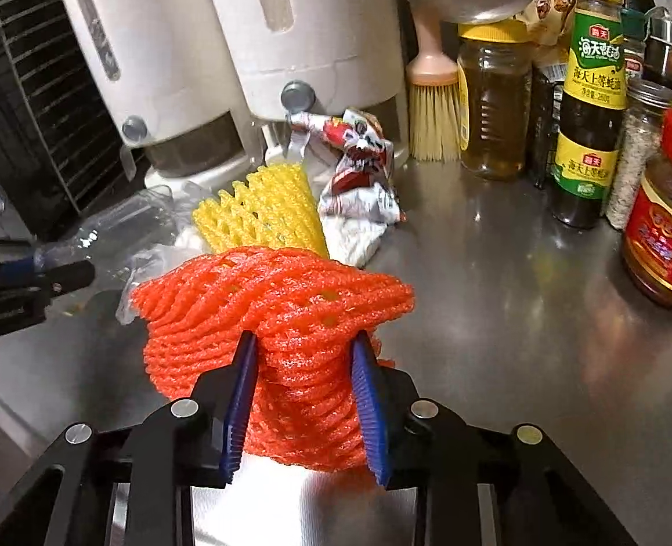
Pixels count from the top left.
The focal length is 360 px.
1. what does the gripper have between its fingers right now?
It's holding a piece of red foam netting.
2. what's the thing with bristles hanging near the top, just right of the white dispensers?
A brush
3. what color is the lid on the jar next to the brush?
The lid is yellow.
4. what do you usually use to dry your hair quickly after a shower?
A hair dryer
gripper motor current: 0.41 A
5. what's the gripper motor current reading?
0.41 A
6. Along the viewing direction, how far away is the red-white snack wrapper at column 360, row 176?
Approx. 242 mm.
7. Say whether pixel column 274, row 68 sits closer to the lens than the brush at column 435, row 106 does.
Yes.
